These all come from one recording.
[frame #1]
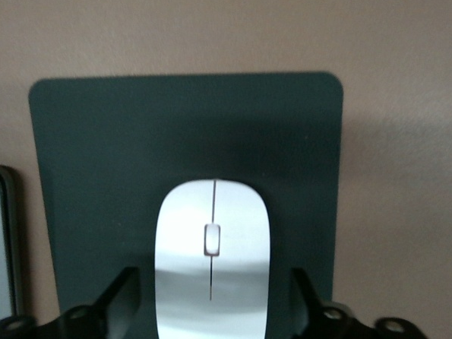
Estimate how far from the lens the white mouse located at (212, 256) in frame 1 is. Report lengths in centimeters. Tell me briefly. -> Roughly 15.1 cm from the viewpoint.
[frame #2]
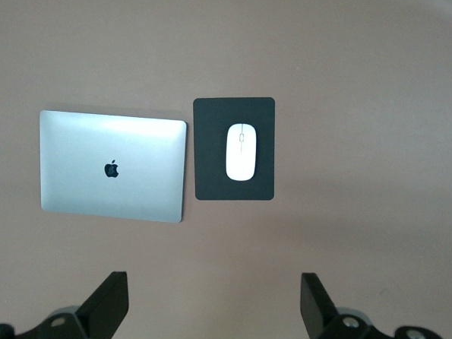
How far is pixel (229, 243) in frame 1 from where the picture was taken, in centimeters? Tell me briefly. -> About 15.1 cm from the camera.
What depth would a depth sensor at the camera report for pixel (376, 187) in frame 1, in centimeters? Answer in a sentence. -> Its depth is about 15.5 cm.
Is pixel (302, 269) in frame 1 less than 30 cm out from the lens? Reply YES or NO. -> YES
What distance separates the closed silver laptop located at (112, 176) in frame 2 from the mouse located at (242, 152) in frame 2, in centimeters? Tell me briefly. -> Roughly 27.3 cm in a straight line.
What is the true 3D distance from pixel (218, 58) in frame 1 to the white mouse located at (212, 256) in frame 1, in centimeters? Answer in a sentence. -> They're about 10.1 cm apart.
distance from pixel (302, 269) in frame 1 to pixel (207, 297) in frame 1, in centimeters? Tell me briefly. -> Just about 5.1 cm.
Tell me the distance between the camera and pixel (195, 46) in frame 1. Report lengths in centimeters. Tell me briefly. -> About 14.8 cm.
